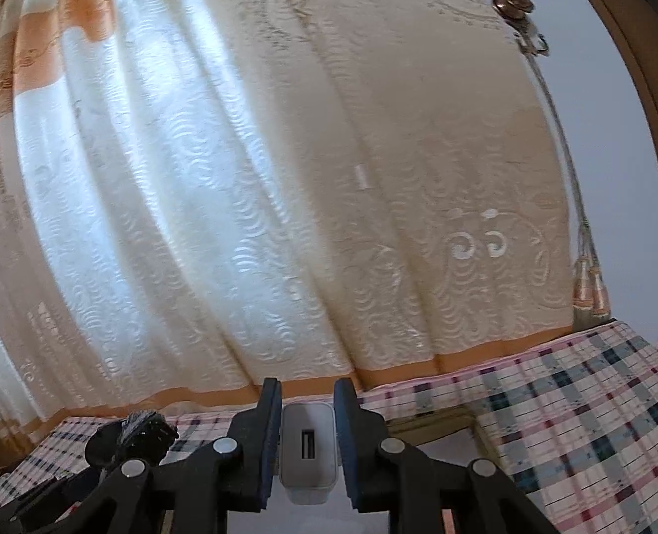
Prompt: Distance of the spot at pixel [405, 171] from the lens? A rough figure will do.
Response: 11 in

Prompt: Between the spot at pixel [200, 70] and the spot at pixel [245, 530], what's closest to the camera?
Response: The spot at pixel [245, 530]

Prompt: From this vantage point, how far off is the spot at pixel [485, 199]? A rough figure will do.
Response: 11 in

Prompt: distance camera the spot at pixel [455, 172]
A rough figure will do.
Response: 11 in

Prompt: For this image, determine the depth of the spot at pixel [353, 291]. A rough figure will do.
Response: 13 in

Prompt: What distance separates the spot at pixel [48, 302] from the camera? A rough figure will do.
Response: 15 in

